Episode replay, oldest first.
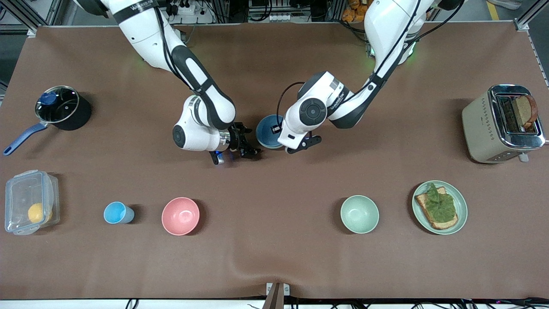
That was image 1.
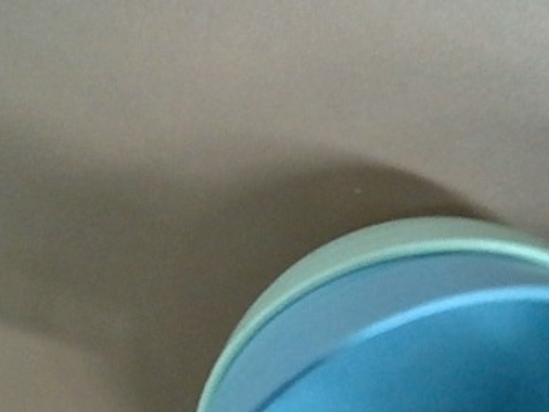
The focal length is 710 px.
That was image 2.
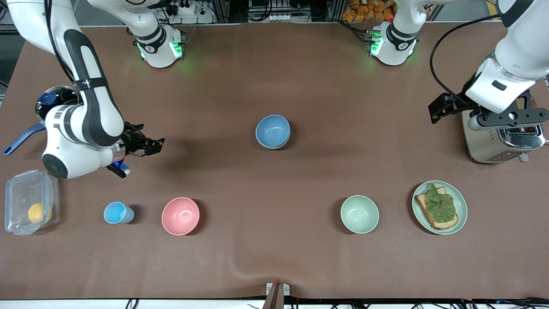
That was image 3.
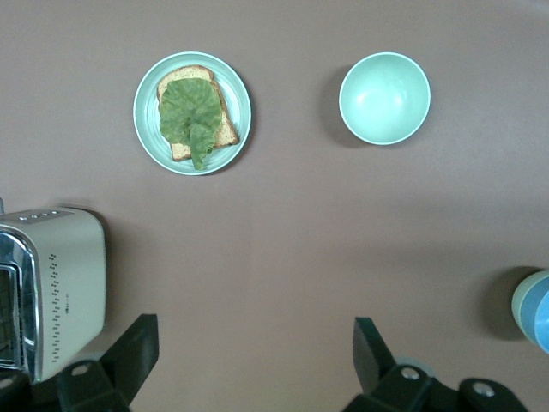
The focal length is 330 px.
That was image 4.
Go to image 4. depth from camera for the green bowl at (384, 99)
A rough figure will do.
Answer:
Somewhere near 21 in.
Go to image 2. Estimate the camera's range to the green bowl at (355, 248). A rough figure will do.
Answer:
7 in or so.
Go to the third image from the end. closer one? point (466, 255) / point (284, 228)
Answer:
Point (466, 255) is closer to the camera.
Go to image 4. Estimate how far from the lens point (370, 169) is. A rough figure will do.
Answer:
I'd say 22 in.
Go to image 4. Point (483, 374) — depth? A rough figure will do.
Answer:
24 in from the camera.
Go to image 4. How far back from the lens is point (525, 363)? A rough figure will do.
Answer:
23 in from the camera.
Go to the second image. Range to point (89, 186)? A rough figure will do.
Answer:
About 9 in from the camera.
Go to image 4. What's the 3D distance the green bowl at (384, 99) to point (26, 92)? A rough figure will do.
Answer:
Looks like 24 in.
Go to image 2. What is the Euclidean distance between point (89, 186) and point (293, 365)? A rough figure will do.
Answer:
Somewhere around 4 in.
